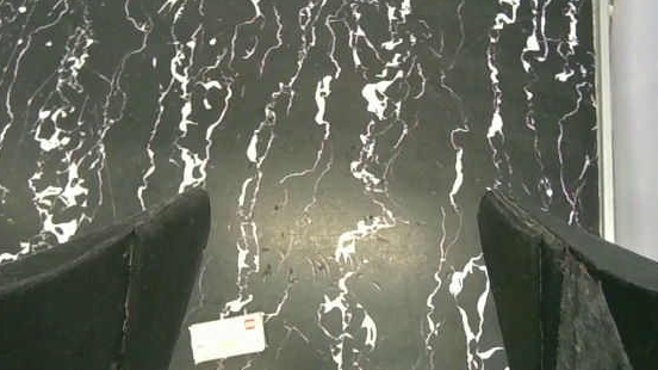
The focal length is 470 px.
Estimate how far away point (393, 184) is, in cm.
44.8
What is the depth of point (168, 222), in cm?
11.6
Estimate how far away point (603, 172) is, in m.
0.478
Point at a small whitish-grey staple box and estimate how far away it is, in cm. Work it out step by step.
Location: (235, 335)
Edge pixels: (191, 344), (264, 331)
Apparent size = sqrt((264 - 191)**2 + (344 - 331)**2) = 74 px
Real size ~ 5.7 cm
Depth = focal length * real size / apparent size = 470 * 5.7 / 74 = 36.2 cm
